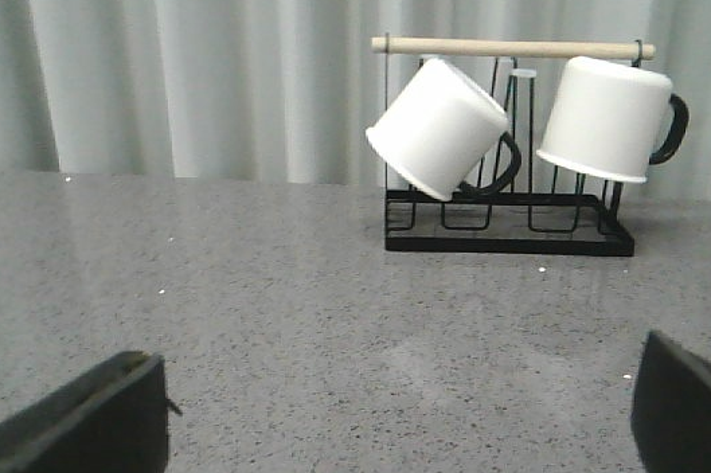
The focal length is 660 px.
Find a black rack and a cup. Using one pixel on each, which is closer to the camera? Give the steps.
Black rack: pixel (531, 219), depth: about 67.2 cm
Cup: pixel (609, 109), depth: about 51.2 cm
Depths: 51.2 < 67.2
Answer: cup
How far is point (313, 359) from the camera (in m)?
0.435
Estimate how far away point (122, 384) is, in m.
0.082
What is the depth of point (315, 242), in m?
0.609
